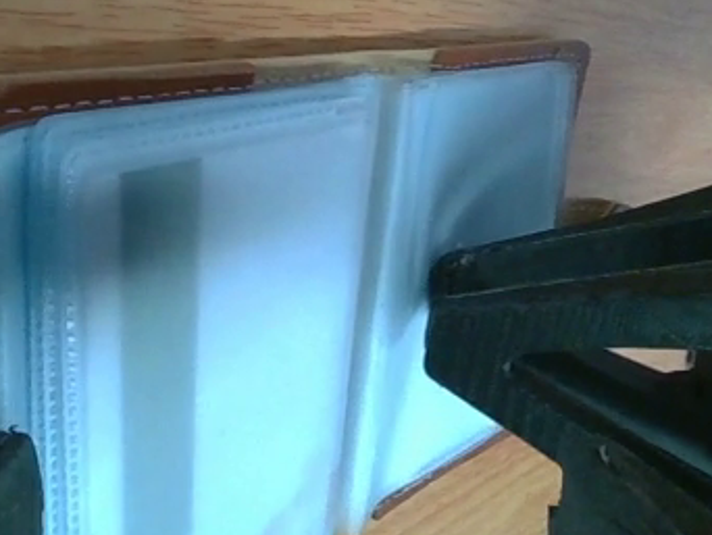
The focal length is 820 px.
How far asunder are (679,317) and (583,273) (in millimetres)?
31

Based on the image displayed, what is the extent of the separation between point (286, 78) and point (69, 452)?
0.206 ft

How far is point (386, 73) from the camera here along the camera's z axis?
0.137 metres

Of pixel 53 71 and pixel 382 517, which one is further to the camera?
pixel 382 517

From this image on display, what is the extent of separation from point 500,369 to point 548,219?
0.055 metres

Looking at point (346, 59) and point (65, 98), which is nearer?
point (65, 98)

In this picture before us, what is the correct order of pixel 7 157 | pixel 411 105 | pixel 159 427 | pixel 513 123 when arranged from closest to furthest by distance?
1. pixel 7 157
2. pixel 159 427
3. pixel 411 105
4. pixel 513 123

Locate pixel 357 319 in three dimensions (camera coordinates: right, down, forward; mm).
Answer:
(0, 9, 147)

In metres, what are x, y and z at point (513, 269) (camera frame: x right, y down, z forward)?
(0.031, 0.000, 0.165)

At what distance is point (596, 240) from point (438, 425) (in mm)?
55

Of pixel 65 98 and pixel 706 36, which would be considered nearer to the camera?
pixel 65 98

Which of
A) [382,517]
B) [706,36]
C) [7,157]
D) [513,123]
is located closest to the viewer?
[7,157]

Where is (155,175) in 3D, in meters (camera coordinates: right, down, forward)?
(-0.025, -0.011, 0.100)

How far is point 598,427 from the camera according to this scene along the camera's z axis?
0.153 m

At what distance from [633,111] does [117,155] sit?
17.2 centimetres

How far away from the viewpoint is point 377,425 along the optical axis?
165 mm

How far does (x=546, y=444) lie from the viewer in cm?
15.1

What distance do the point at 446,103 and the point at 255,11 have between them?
0.139ft

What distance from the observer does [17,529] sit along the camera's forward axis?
0.303ft

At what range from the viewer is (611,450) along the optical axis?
0.090 meters

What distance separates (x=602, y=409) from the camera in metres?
0.159

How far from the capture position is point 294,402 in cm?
13.8

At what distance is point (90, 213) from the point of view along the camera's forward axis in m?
0.094
